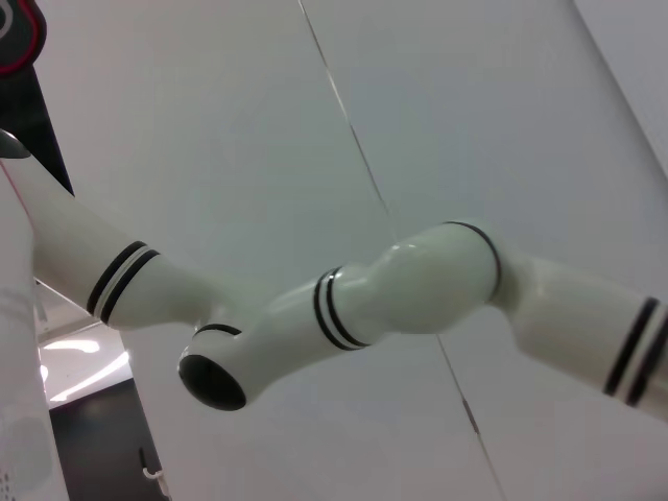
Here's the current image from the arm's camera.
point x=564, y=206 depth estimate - 95.9 cm.
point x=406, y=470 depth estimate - 88.3 cm.
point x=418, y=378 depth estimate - 91.0 cm.
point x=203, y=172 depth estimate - 97.2 cm.
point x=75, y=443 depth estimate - 351.0 cm.
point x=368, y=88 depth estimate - 100.1 cm.
